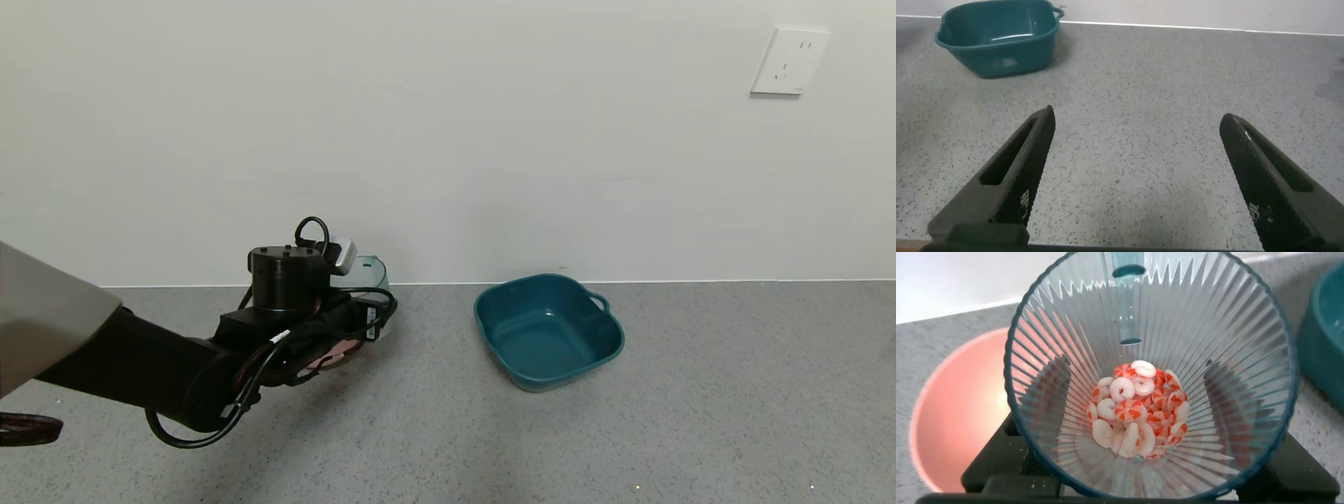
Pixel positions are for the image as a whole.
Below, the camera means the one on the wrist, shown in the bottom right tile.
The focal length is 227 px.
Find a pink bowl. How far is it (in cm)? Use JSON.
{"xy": [959, 426], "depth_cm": 20.8}
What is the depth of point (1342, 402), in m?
0.209
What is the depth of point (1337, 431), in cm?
22.2
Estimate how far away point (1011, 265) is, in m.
0.274
